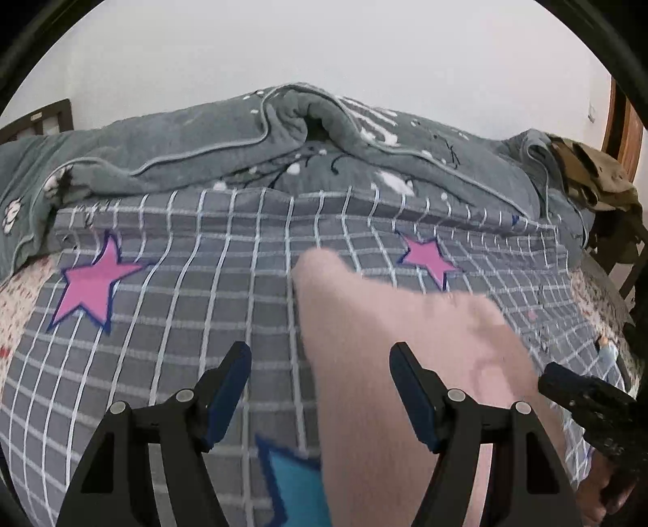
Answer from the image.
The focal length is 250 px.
Query: Given the blue star at (295, 483) and the grey checked bedspread at (202, 308), return the one farther from the camera.
Result: grey checked bedspread
Query: 60 cm: is the rumpled grey blanket at (263, 138) farther than that from the camera? (Y/N)
Result: N
Query: I want to know how far the surface at (466, 240) is from the camera. Answer in centimeters. A rough figure will do.
Result: 40
Query: For this image, determine the depth of the surface at (126, 142). Answer in centimeters. A rough figure will do.
Result: 28
